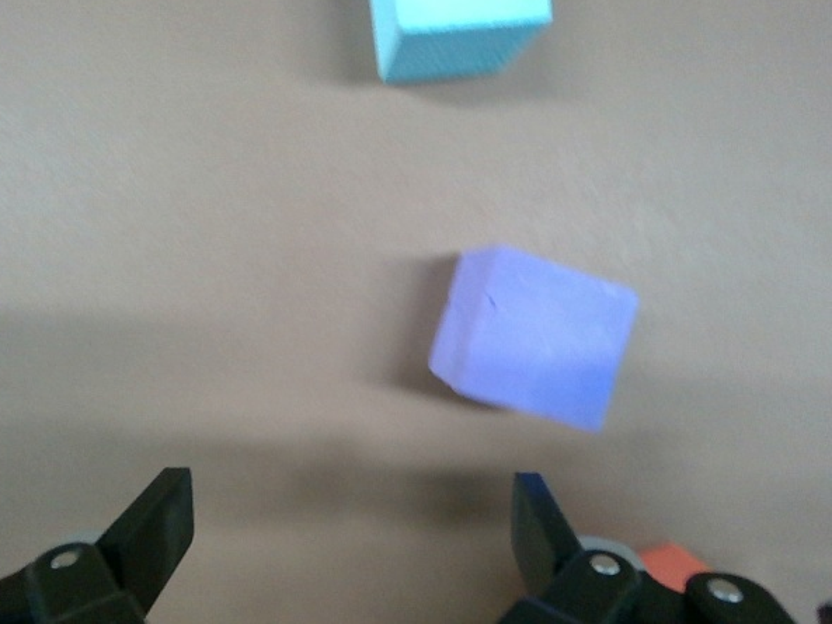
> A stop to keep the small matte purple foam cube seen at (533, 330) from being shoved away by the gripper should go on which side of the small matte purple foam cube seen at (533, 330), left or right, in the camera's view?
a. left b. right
b.
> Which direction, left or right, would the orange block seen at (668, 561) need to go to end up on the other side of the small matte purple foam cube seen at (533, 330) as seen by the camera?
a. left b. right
a.
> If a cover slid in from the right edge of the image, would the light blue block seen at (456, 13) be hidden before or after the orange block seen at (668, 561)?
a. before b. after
b.
